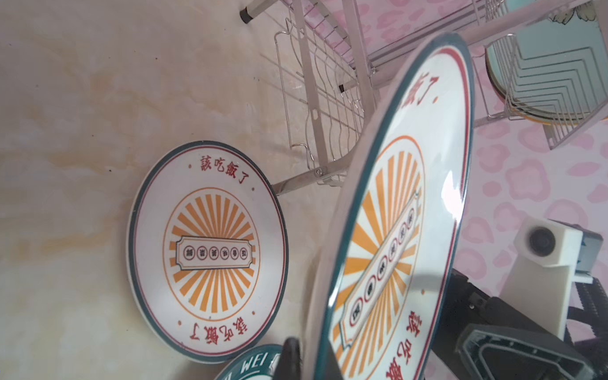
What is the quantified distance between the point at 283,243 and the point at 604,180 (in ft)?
2.19

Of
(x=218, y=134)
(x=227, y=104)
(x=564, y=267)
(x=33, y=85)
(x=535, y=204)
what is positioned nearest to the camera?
(x=33, y=85)

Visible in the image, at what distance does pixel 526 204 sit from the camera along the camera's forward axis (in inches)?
25.42

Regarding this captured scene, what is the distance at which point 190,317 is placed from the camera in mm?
242

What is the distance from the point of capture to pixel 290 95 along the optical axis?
46.6cm

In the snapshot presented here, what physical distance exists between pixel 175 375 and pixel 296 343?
0.19 metres

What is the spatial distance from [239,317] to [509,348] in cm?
21.4

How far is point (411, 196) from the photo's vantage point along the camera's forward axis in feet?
0.56

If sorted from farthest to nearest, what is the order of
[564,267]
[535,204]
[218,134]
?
[535,204]
[218,134]
[564,267]

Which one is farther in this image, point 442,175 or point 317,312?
point 442,175

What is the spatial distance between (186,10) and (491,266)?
74.7 cm

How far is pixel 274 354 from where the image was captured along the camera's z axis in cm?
29.3

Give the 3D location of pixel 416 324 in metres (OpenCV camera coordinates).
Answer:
(0.079, 0.089, 0.209)

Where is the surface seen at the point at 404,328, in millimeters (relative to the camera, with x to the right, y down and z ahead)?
(66, 86, 198)

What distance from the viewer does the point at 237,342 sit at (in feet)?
0.87

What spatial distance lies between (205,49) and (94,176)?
0.601ft

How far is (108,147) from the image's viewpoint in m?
0.22

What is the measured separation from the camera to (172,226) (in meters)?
0.25

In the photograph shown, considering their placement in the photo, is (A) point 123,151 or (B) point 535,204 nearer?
(A) point 123,151

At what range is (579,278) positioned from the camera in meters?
0.22

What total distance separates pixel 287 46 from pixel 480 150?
503mm

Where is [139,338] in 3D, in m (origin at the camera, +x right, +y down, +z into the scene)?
(-0.117, 0.098, 0.212)

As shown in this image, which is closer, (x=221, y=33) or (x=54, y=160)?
(x=54, y=160)
